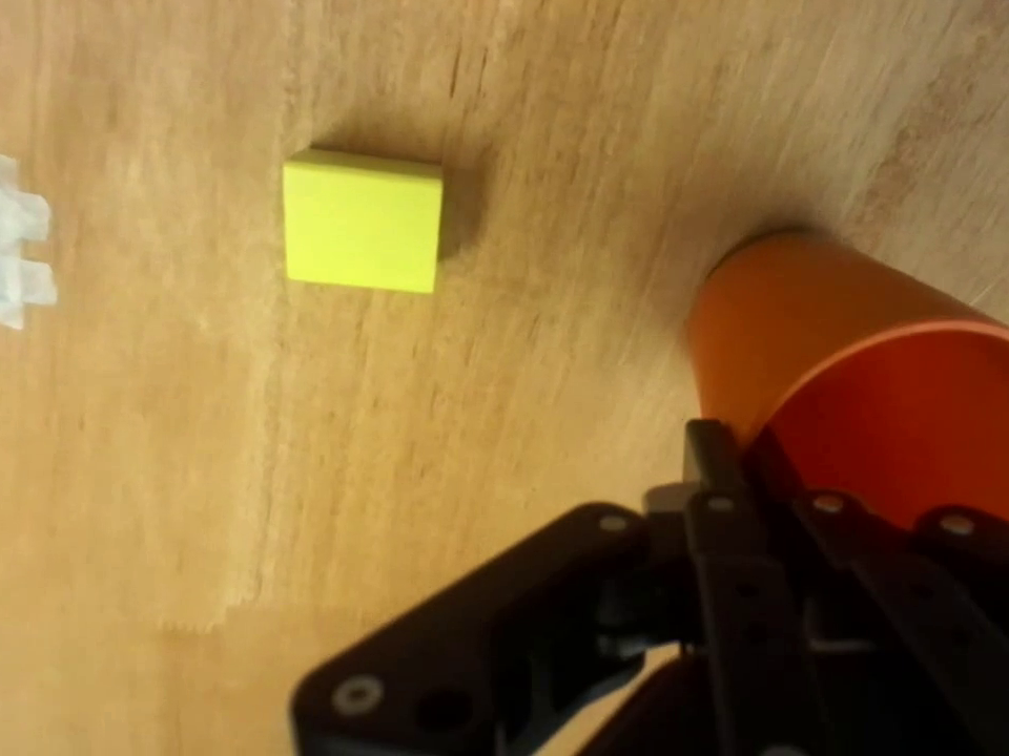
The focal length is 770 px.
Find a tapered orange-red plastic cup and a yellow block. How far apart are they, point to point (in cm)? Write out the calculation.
Tapered orange-red plastic cup: at (911, 397), depth ≈ 21.2 cm
Yellow block: at (359, 201), depth ≈ 17.2 cm
Gap across the image ≈ 14.7 cm
Depth gap = 21.2 - 17.2 = 4.0 cm
Distance = sqrt(gap across the image^2 + depth gap^2) = sqrt(14.7^2 + 4.0^2) = 15.2 cm
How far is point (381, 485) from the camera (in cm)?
25.4
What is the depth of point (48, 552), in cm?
25.3
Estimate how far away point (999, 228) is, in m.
0.23
